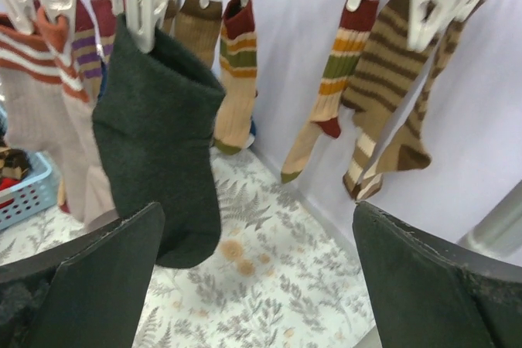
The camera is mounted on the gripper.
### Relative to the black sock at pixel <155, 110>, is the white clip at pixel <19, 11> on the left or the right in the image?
left

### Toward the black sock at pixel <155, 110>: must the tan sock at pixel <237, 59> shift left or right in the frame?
left

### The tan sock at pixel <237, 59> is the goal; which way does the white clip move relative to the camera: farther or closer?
farther

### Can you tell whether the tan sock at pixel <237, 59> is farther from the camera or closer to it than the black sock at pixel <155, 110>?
farther

